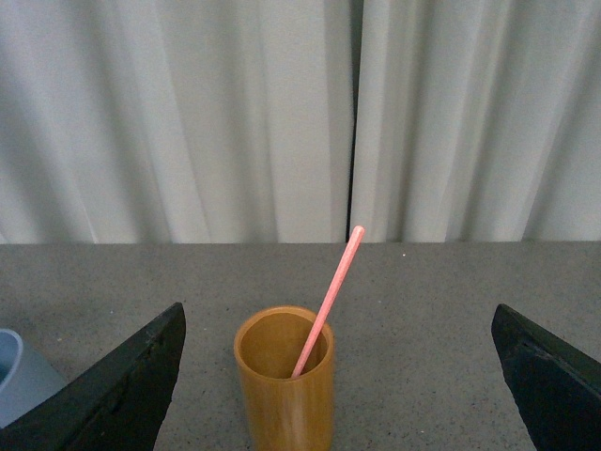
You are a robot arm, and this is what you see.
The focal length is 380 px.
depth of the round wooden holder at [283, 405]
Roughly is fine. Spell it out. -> twenty-eight centimetres
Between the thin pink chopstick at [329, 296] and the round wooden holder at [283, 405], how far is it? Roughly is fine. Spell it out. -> nine centimetres
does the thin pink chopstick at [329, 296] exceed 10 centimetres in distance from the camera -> yes
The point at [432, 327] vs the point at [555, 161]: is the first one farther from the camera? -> no
